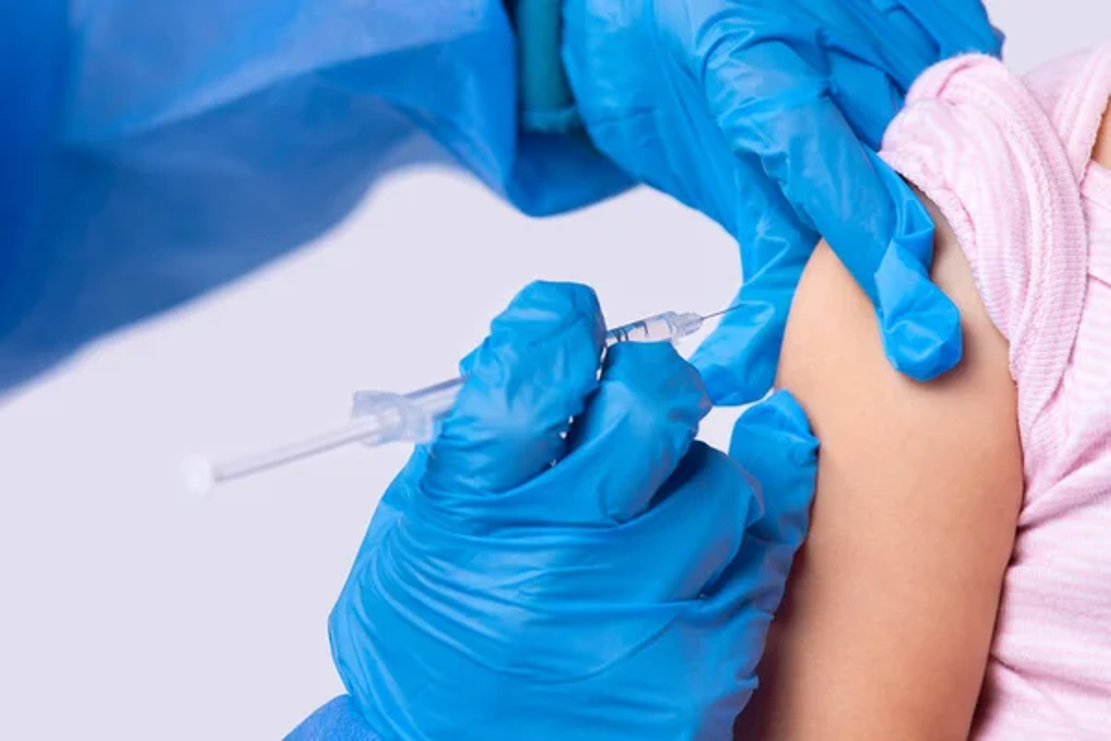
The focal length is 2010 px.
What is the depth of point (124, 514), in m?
0.750
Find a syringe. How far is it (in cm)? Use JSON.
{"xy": [411, 412], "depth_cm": 54.6}
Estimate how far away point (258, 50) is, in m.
0.601
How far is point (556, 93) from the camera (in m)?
0.735
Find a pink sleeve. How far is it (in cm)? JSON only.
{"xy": [1004, 212], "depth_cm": 58.9}
